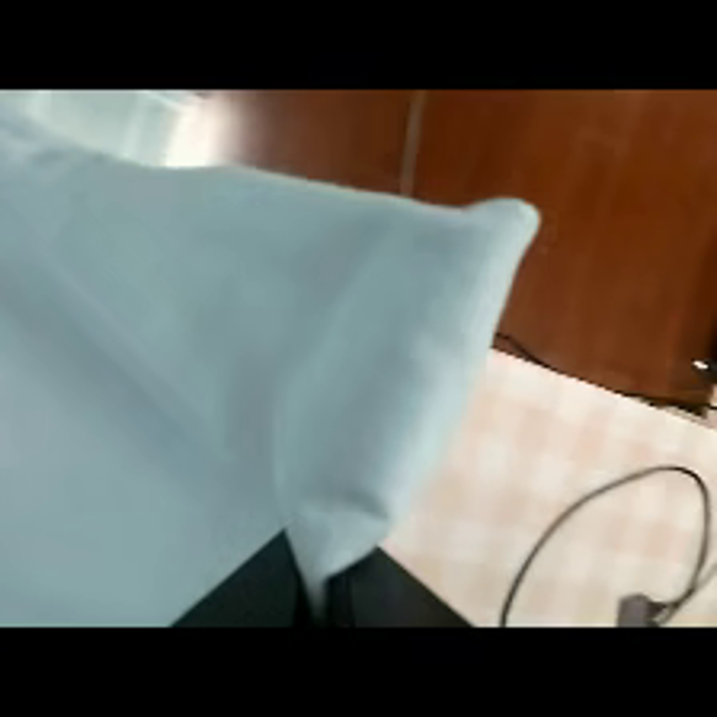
**What is the distance between the camera and the point at (126,116)? Report lengths in centimetres.**
43.5 cm

**how about the point at (203,609), is it farther than 8.7 cm from the camera**
yes

**Please compute the straight-line distance between the point at (203,609) and the point at (126,116). Report lengths in centimetres.**
37.1 cm

